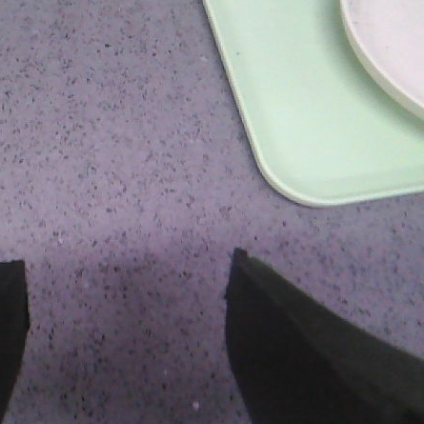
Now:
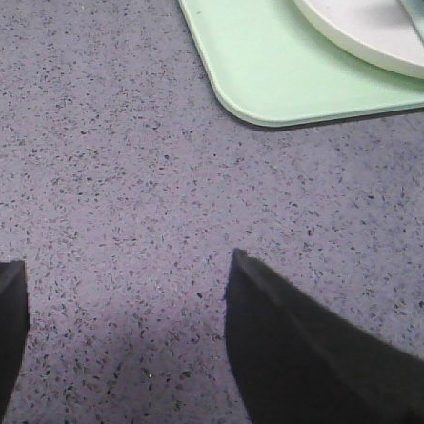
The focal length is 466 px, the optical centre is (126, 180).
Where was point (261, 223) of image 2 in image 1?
hidden
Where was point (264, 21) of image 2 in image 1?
[312, 63]
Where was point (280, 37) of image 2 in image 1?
[330, 85]
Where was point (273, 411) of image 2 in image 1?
on the gripper
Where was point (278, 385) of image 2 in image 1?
on the gripper
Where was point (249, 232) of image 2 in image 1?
hidden
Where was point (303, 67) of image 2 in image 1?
[356, 125]
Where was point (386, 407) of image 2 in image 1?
on the gripper
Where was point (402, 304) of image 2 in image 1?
out of view
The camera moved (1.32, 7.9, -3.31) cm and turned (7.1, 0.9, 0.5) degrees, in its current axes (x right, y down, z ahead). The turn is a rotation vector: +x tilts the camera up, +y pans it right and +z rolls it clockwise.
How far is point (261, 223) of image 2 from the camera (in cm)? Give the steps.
Match in image 1: hidden, so can't triangulate
Estimated depth ≈ 25.7 cm
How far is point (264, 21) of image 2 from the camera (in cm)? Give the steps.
Match in image 1: (312, 63)
Lens distortion: small
Without the rotation = (312, 63) rotated by (-7.1, -0.9, -0.5) degrees = (299, 122)
Parallax in y = 122 - 21 = 101 px
Pixels from centre = 122 - 180 = -58 px
Depth = (focal length × move down - pixels from centre × move ahead) / parallax = (466 × 7.9 - (-58) × (-3.31)) / 101 = (3681.4 - 191.98) / 101 = 3489.42 / 101 = 34.5 cm
